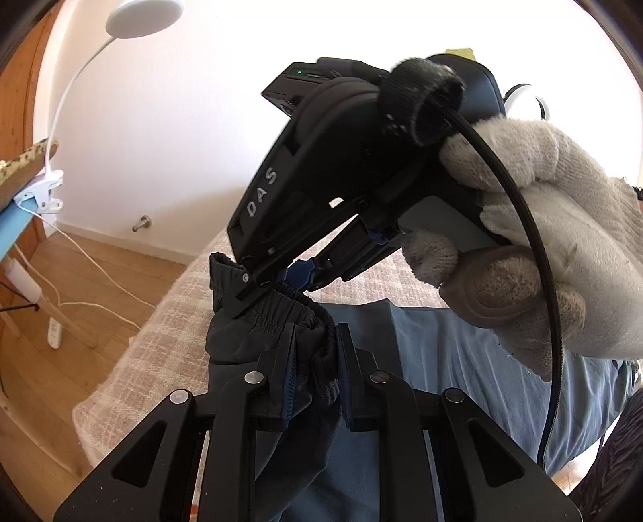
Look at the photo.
So how far away from us is the bunched elastic waistband near (x=281, y=313) in this picture? Give it in m. Leave out the unit.
0.128
Let me know whether point (x=310, y=383) is farther from the camera than 0.2 metres. (yes/no)
No
How much more depth does point (x=216, y=221) have than point (x=448, y=360)? Give it in m. Leave out the unit.
0.519
Along the viewing direction, how far away is point (x=341, y=317)? Give it in m. Leave out the unit.
0.201
Checking: how far is point (x=166, y=180) from my camera right now? Give it in m. Leave out the unit.
0.626
How far back from the lens is point (x=229, y=394)? Give it in m. Leave out the unit.
0.065
